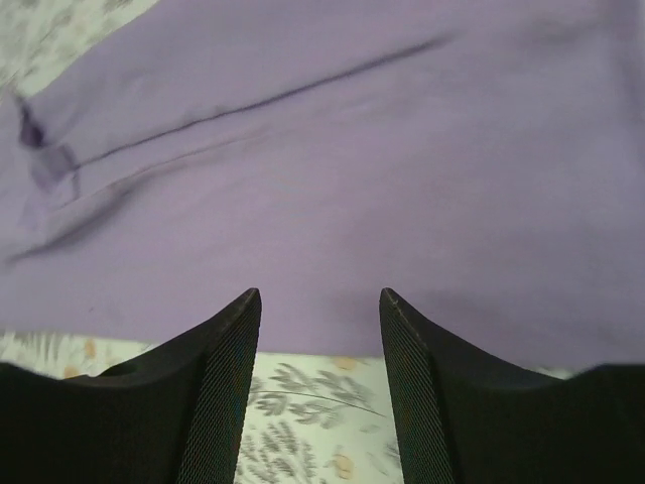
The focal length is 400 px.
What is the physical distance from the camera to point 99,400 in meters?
0.04

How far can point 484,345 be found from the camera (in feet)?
0.57

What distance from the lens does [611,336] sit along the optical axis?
0.15m

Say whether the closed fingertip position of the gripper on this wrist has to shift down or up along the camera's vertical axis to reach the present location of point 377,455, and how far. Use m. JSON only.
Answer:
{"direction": "down", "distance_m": 0.091}

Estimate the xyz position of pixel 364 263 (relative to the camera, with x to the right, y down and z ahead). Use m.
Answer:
(0.021, 0.009, 0.204)

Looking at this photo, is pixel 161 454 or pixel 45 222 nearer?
pixel 161 454

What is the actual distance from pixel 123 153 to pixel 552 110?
0.30m

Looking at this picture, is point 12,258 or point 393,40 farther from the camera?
point 12,258

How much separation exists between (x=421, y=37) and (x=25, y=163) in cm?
41.7

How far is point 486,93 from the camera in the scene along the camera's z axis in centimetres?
16.8

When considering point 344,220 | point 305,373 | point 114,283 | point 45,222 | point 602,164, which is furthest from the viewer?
point 45,222

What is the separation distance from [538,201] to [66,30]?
411 millimetres

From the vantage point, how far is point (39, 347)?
0.42 m

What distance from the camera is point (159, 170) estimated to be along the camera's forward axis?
0.951 ft

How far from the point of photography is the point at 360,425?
21.2cm

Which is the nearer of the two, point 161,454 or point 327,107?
point 161,454

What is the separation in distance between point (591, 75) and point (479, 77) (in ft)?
0.13

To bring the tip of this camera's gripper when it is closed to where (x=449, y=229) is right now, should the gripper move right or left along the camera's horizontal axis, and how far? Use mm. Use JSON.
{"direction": "right", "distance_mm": 59}

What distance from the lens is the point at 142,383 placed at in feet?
0.20

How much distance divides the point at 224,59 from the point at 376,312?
0.18 metres

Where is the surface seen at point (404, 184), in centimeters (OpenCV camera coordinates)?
(3.9, -3.0, 19.0)

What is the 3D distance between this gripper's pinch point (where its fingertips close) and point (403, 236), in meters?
0.06

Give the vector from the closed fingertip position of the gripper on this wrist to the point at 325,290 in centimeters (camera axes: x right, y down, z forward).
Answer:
(0.3, 0.5, 6.9)

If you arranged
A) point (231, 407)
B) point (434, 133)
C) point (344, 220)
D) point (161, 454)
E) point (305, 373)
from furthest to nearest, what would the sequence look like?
point (305, 373), point (344, 220), point (434, 133), point (231, 407), point (161, 454)

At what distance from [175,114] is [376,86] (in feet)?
0.50

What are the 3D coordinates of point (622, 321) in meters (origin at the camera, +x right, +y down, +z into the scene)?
(0.113, 0.028, 0.148)

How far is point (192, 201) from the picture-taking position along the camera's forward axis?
27.2cm
